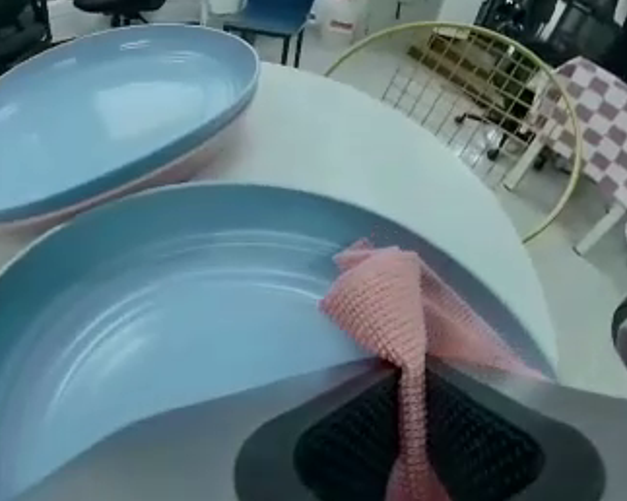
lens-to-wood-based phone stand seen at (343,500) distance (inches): Not visible
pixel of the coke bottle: Coke bottle not found
